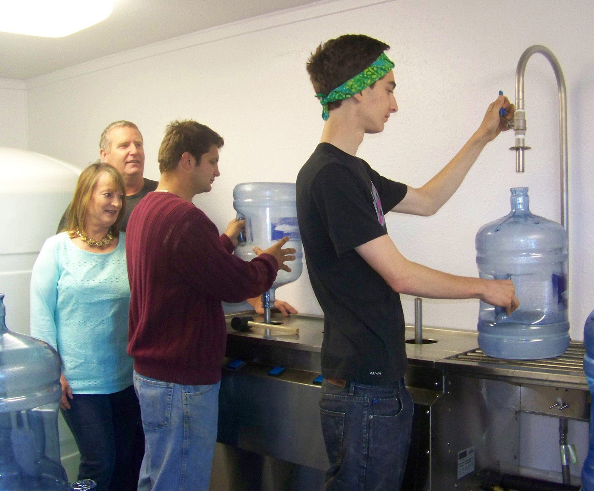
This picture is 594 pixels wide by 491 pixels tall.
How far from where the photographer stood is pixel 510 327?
1.69m

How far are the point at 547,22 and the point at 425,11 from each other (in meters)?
0.44

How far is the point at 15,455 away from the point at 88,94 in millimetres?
2478

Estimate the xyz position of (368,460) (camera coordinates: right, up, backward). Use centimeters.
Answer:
(16, -49, -132)

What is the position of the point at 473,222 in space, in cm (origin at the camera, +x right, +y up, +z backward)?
(62, 8, -205)

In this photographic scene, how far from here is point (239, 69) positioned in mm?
2703

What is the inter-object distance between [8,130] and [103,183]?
7.27ft

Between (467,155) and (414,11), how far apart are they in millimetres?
730

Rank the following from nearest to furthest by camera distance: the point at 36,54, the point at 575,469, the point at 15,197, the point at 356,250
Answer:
the point at 356,250 → the point at 575,469 → the point at 15,197 → the point at 36,54

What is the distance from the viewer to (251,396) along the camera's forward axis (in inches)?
77.8

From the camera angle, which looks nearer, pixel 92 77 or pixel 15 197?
pixel 15 197

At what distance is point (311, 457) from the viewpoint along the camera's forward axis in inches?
71.0

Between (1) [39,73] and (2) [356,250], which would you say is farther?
(1) [39,73]

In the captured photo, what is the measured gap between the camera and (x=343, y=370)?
132 cm

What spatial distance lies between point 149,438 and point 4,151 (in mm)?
1597

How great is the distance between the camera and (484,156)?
202 cm

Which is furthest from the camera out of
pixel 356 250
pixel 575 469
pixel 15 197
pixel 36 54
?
pixel 36 54

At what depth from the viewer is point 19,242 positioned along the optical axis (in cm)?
242

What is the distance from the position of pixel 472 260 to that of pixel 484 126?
55 cm

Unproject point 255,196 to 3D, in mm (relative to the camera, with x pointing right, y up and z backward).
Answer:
(-157, 189, -2244)

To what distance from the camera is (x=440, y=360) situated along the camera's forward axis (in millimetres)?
1560

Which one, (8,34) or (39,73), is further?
(39,73)

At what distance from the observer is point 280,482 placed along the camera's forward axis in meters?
2.19
